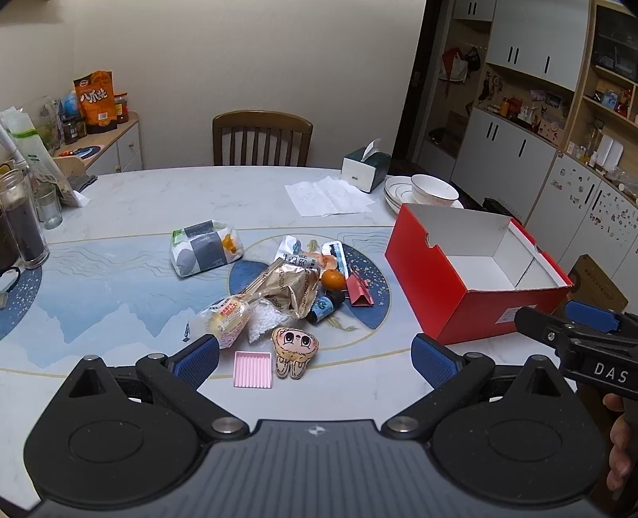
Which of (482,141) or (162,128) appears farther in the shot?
(482,141)

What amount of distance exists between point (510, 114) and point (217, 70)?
2.404 metres

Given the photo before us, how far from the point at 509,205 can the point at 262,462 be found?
99.23 inches

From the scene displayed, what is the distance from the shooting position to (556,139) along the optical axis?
1.513 metres

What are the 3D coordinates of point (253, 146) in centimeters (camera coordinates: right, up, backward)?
(-29.3, 56.3, -130.9)

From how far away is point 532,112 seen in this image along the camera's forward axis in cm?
181.1

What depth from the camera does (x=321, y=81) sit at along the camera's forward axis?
1184 millimetres

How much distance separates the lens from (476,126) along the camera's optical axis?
219.1 centimetres

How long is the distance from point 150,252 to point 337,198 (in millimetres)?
416

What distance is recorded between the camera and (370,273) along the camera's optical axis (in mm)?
491

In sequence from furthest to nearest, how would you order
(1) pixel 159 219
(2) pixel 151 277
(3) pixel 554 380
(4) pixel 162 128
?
(4) pixel 162 128, (1) pixel 159 219, (2) pixel 151 277, (3) pixel 554 380

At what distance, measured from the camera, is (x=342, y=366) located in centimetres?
34.5

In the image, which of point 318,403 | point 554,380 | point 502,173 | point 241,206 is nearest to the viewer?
point 554,380

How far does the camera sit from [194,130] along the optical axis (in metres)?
1.191

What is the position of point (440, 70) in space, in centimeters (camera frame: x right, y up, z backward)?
(131.9, 206.5, -245.8)

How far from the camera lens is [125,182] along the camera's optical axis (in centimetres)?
62.5

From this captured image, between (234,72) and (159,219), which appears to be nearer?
(159,219)

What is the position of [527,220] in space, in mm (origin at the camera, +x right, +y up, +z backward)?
(1586, 338, -1811)

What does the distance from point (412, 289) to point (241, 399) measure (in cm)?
29.0

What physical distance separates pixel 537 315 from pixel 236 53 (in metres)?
1.359

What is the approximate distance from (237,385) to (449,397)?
0.282 metres

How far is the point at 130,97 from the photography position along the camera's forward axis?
0.984 metres

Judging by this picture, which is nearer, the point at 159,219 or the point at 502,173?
the point at 159,219
